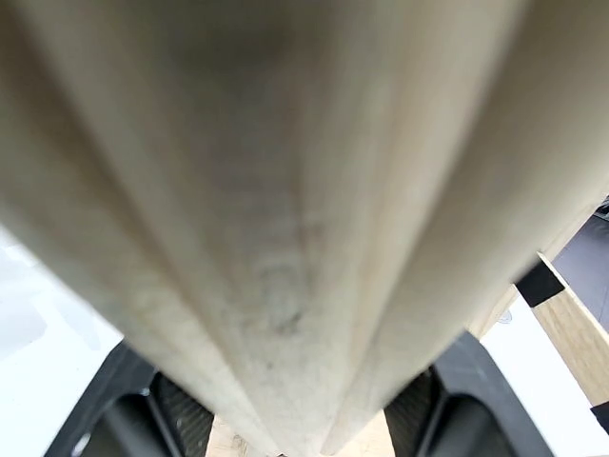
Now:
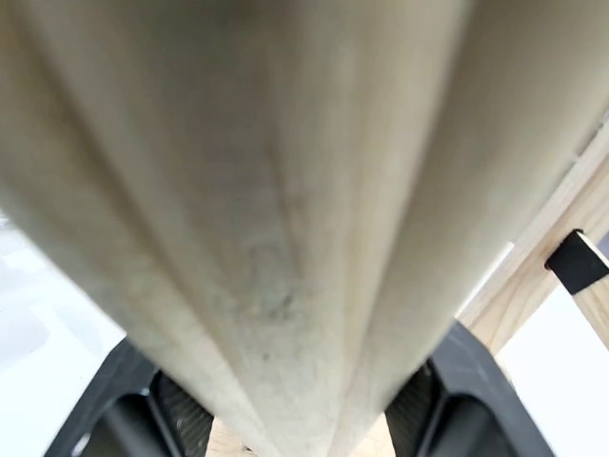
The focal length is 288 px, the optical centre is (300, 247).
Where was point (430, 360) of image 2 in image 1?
on the gripper
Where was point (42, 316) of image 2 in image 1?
[40, 309]
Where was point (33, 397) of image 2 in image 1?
[30, 385]
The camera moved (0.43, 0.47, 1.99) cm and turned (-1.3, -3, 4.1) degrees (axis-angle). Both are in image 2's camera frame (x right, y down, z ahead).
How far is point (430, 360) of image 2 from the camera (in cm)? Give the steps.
In image 1: it moves with the camera, so can't triangulate
Depth ≈ 5.5 cm
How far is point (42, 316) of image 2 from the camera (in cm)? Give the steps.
In image 1: (40, 309)
Lens distortion: small
Without the rotation = (40, 309) rotated by (1.3, 3, -4.1) degrees = (72, 317)
Parallax in x = 72 − 42 = 30 px
Pixels from centre = 72 − 300 = -228 px
Depth = (focal length × move right − pixels from centre × move ahead) ÷ parallax = (288 × 0.43 − (-228) × 1.99) ÷ 30 = (123.84 − (-453.72)) ÷ 30 = 577.56 ÷ 30 = 19.3 cm
